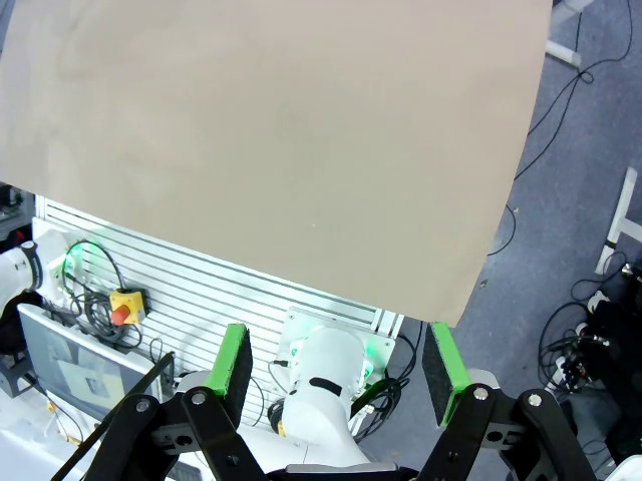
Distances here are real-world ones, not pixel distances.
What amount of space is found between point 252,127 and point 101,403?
999mm

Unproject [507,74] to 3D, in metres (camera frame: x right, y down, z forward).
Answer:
(0.271, -0.255, 0.444)

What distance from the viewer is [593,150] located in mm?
1199

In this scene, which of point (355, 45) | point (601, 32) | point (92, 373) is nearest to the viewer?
point (355, 45)

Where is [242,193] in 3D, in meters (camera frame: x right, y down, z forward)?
(-0.128, -0.087, 0.567)

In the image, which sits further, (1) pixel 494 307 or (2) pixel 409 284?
(1) pixel 494 307

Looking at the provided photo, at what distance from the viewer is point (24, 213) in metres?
1.518

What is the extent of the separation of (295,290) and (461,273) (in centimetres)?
35.2

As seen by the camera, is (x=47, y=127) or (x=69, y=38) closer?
(x=69, y=38)

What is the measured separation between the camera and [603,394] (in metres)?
1.498

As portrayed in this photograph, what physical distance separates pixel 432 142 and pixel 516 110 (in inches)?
5.53

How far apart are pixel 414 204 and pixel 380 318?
0.980ft

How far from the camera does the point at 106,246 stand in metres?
0.821

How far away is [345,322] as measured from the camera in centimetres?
75.1

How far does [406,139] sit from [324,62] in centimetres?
16.6

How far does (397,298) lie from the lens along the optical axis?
571 mm

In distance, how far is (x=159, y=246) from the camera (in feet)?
2.588

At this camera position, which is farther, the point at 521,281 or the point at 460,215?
the point at 521,281

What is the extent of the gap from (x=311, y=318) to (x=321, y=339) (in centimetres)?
5.2

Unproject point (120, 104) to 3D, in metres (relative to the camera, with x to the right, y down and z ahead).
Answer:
(-0.368, -0.262, 0.557)

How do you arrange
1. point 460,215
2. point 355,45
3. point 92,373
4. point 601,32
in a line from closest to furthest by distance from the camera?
point 355,45 < point 460,215 < point 92,373 < point 601,32

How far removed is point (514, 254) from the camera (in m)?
1.397

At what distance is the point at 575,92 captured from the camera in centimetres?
115.1
